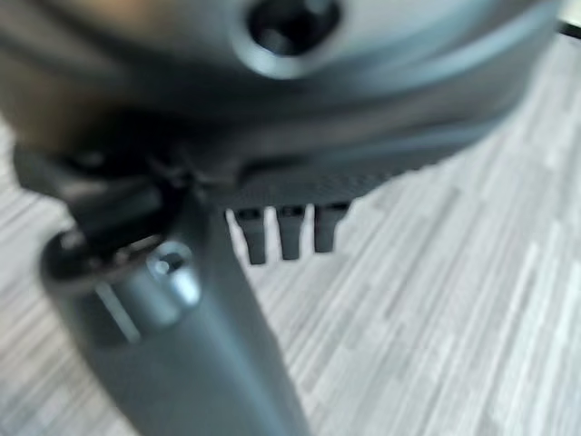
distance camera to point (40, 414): 17.6 inches
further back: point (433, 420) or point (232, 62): point (433, 420)
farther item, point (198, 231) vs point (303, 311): point (303, 311)
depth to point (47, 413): 17.9 inches
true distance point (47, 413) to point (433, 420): 26.0 inches
